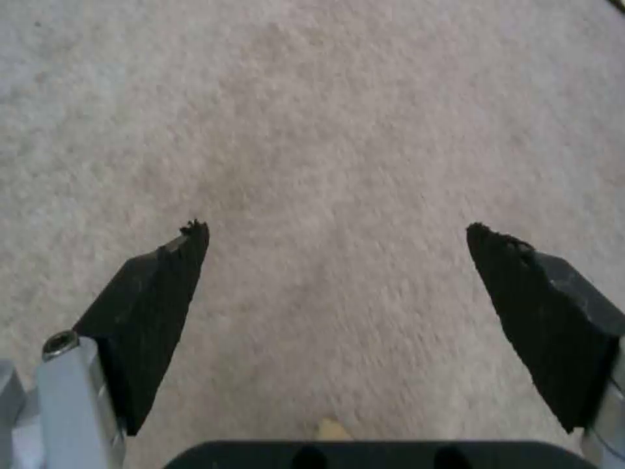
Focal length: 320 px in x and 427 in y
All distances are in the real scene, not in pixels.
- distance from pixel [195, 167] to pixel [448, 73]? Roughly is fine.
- Approx. 24 centimetres.
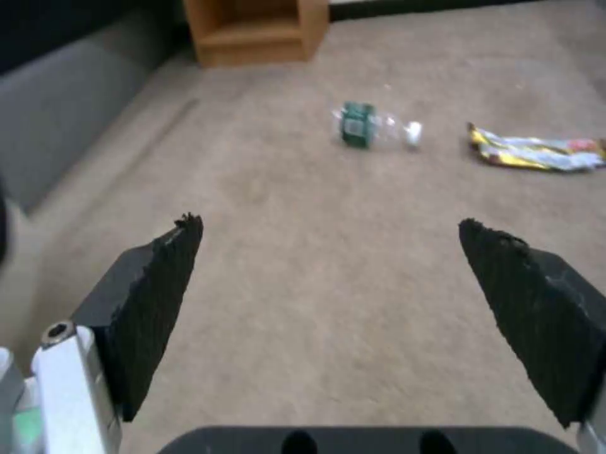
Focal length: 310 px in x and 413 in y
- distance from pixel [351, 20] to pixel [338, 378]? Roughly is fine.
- Approx. 109 centimetres.
